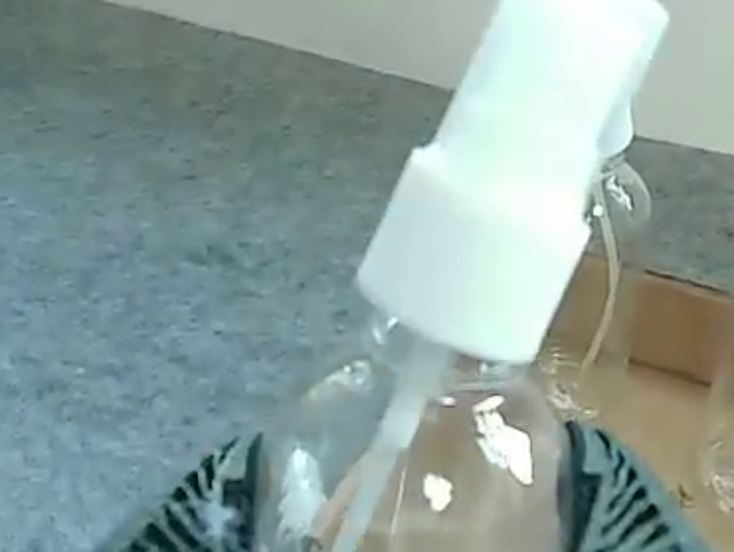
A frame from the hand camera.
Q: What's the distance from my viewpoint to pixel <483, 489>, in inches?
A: 4.0 inches
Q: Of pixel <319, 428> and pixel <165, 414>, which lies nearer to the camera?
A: Pixel <319, 428>
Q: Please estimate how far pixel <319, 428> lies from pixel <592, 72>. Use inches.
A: 2.0 inches
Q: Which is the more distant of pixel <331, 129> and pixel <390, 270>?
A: Pixel <331, 129>
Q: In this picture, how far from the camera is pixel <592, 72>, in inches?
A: 3.5 inches
